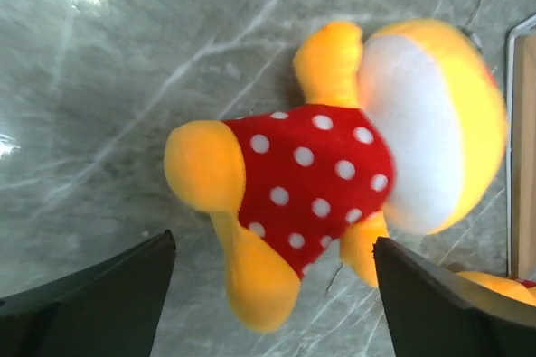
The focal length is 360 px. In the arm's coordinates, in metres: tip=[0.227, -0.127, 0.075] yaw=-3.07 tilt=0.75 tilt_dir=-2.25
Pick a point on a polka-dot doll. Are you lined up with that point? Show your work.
Polka-dot doll: pixel (307, 176)
Spot straight below the gripper: (266, 237)
Error right in the picture ≈ 0.019 m
Error up in the picture ≈ 0.025 m
Picture right, in the arm's axes = (cos(yaw), sin(yaw)) = (cos(-3.07), sin(-3.07)) = (-0.997, -0.072)
Picture up, in the arm's axes = (-sin(yaw), cos(yaw)) = (0.072, -0.997)
Move = error right × picture right + error up × picture up = 0.019 × (-0.997, -0.072) + 0.025 × (0.072, -0.997) = (-0.017, -0.026) m
Target = tip + move = (0.227, -0.127) + (-0.017, -0.026) = (0.210, -0.153) m
Length of the move = √((-0.017)² + (-0.026)²) = 0.031 m
Lined up (within 0.02 m)? 0.031 ≥ 0.02, so no
